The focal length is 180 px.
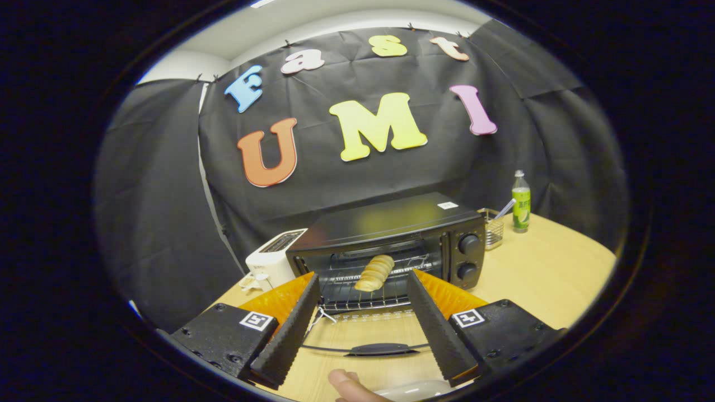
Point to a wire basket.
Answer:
(492, 229)

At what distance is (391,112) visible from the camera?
2.196 ft

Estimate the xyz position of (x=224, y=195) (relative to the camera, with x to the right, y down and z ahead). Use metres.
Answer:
(-0.639, -0.037, 0.715)

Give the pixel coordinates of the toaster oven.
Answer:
(391, 246)

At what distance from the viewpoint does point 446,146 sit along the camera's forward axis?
24.83 inches

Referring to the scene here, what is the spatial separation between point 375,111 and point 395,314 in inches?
30.86

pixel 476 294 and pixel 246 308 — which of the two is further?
pixel 476 294

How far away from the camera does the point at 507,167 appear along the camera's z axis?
24.25 inches

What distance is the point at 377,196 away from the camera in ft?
2.170

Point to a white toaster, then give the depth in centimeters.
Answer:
(273, 260), 32.1 centimeters

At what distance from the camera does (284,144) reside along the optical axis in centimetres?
69.7

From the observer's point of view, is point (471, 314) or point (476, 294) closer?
point (471, 314)

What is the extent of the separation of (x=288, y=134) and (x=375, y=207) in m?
0.554

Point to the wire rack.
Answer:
(357,304)

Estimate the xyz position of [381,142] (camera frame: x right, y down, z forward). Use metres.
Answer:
(0.091, -0.258, 0.668)

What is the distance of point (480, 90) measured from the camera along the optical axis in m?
0.576

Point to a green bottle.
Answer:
(521,202)

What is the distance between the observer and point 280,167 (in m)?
0.696

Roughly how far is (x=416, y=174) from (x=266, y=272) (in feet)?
1.943

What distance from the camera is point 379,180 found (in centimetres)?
66.3

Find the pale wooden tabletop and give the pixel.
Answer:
[547,274]

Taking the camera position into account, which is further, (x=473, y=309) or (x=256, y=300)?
(x=256, y=300)

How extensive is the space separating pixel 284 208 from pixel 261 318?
68.3 cm
